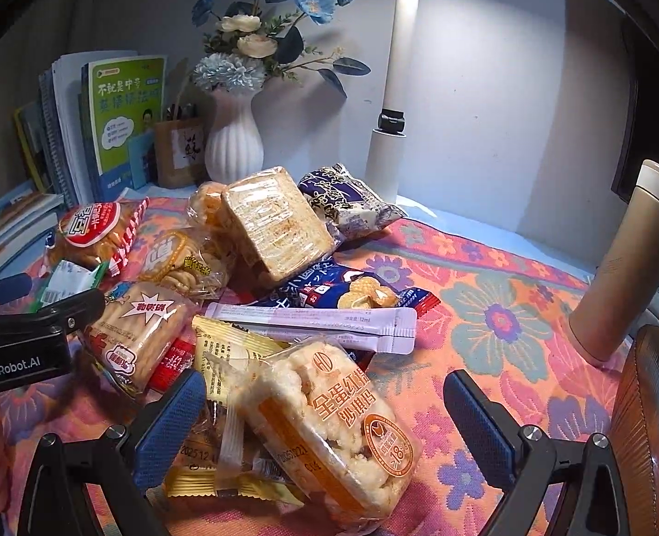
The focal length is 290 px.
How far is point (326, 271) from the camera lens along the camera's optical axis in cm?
19.9

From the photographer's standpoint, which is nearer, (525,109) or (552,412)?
(552,412)

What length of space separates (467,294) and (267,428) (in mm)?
218

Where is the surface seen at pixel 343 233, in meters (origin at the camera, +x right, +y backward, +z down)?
(0.013, -0.252, -0.031)

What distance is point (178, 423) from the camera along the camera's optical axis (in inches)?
3.00

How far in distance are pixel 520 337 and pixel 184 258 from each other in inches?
10.92

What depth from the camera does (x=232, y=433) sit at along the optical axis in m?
0.10

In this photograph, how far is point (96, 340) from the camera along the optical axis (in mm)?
114

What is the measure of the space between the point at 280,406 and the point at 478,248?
29.4 cm

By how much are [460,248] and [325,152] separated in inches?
10.64

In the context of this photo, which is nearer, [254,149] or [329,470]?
[329,470]

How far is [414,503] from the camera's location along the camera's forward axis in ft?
0.33

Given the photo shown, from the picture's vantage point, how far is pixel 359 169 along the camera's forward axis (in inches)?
17.47

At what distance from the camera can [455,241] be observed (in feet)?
0.98

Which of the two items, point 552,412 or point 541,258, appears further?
point 541,258

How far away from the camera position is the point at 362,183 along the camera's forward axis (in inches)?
11.63

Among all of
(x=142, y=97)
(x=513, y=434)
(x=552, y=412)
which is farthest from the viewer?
(x=142, y=97)

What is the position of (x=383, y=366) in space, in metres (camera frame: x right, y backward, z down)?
(0.035, -0.172, 0.063)

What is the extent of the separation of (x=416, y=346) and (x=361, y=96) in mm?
372

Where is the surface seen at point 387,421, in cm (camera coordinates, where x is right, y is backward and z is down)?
(2.3, -9.9, 6.0)

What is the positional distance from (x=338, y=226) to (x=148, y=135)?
1.486 ft

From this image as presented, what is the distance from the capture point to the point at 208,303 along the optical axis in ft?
0.66

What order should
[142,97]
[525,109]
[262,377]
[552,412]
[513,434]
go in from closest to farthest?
[513,434] < [262,377] < [552,412] < [525,109] < [142,97]
